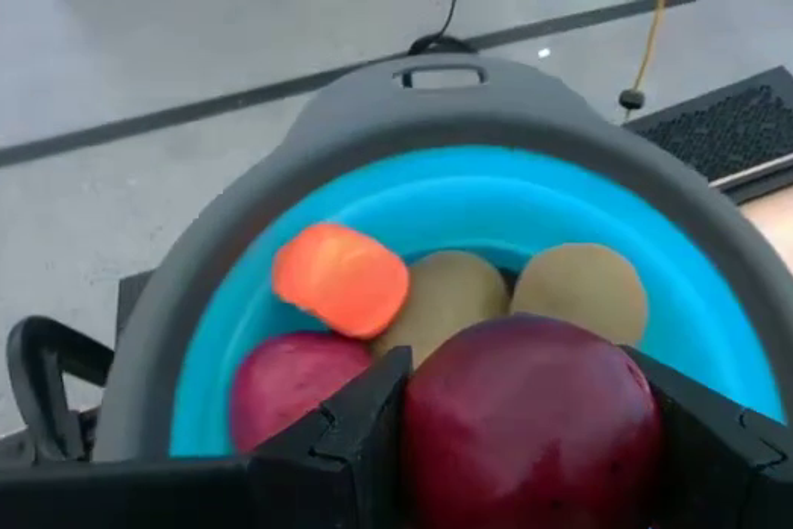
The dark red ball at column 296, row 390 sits 6 centimetres from the gripper's fingertips.
